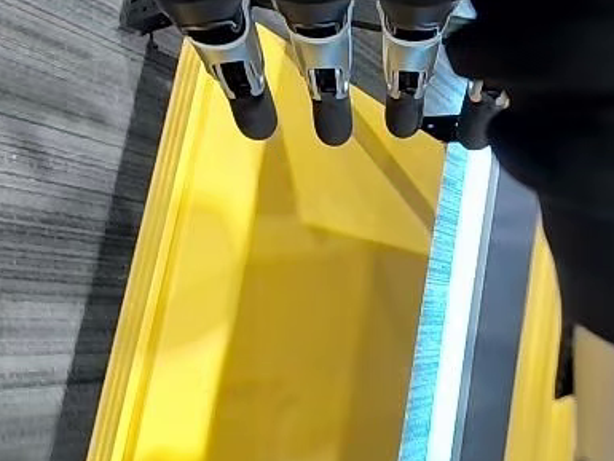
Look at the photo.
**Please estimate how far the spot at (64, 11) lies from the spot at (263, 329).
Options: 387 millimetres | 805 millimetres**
387 millimetres

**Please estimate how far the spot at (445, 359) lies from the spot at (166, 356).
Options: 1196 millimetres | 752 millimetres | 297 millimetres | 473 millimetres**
752 millimetres

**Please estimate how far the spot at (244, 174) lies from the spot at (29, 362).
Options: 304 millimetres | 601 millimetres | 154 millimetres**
304 millimetres

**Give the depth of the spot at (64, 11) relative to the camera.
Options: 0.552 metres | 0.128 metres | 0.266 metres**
0.552 metres

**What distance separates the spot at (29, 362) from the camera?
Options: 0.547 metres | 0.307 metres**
0.547 metres

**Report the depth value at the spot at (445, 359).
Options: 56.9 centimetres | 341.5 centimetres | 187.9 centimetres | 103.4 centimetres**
103.4 centimetres

